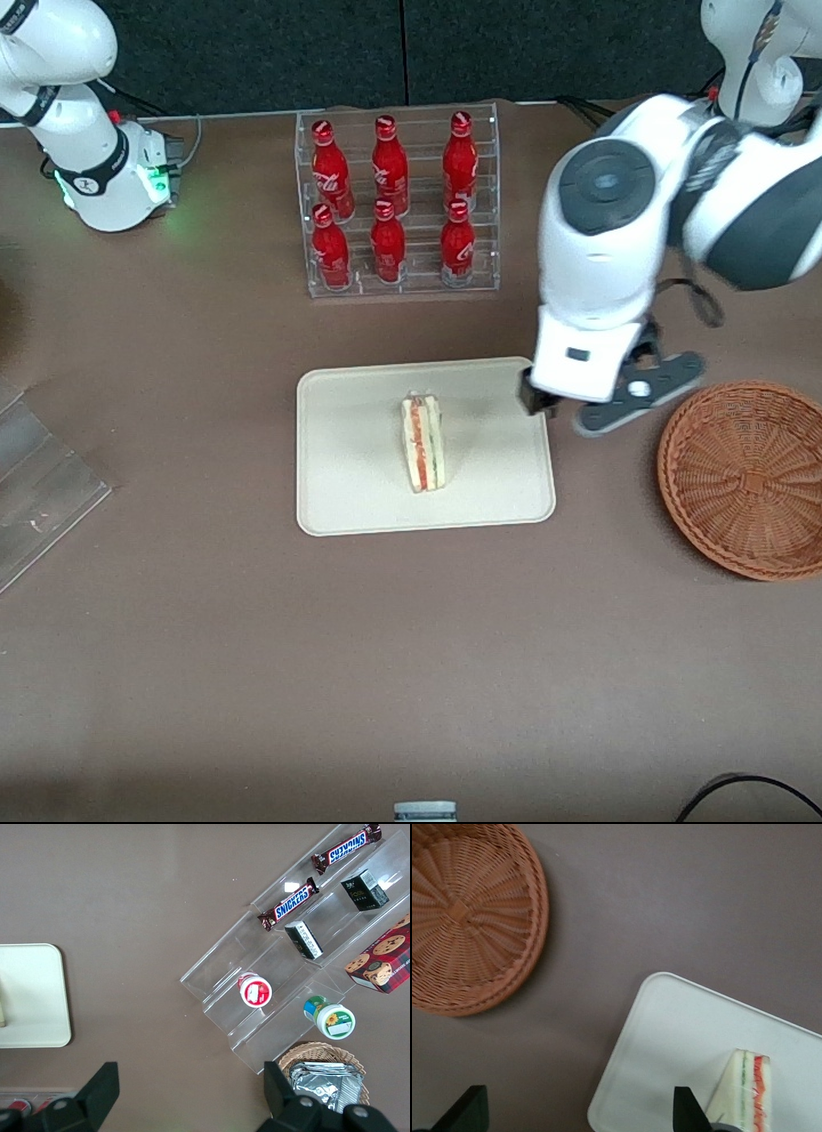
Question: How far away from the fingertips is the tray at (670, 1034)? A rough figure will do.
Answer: about 31 centimeters

